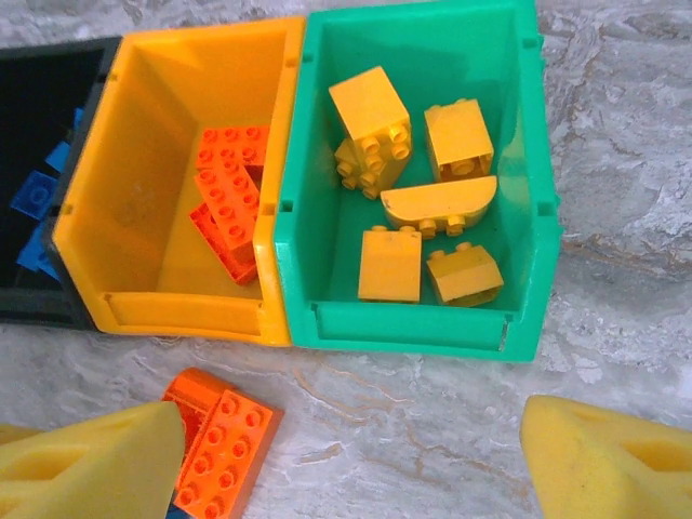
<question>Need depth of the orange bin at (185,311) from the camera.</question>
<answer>23.1 centimeters</answer>
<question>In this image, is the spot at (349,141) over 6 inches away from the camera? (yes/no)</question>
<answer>yes</answer>
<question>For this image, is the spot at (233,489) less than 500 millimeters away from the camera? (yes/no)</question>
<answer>yes</answer>
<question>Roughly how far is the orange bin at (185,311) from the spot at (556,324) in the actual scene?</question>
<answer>20.3 centimeters</answer>
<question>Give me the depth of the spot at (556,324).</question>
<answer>23.0 centimeters</answer>
